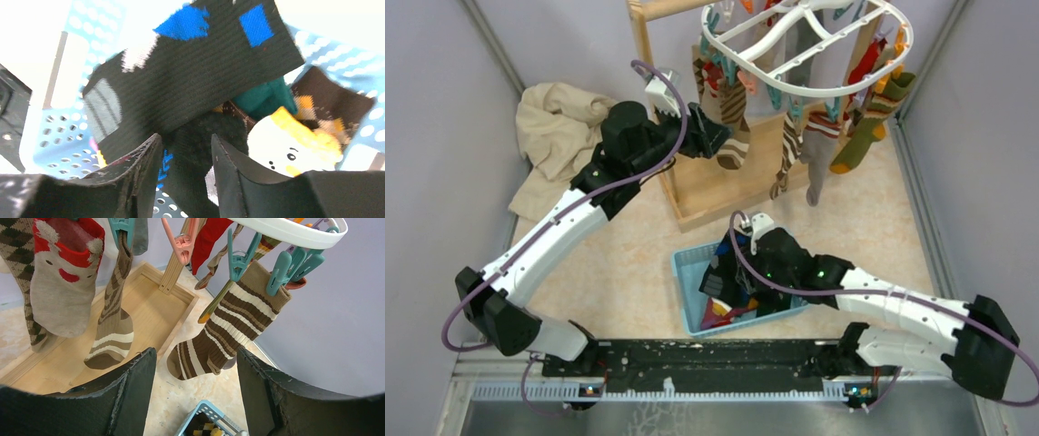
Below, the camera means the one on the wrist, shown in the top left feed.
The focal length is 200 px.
Tell me whether the jaws would still fall short of the basket at (59, 136) once pushed 80 mm along their axis.
(A) Yes (B) No
Answer: (B) No
In order to align with the basket at (59, 136), should the arm translate left or right?
(A) left (B) right
Answer: (A) left
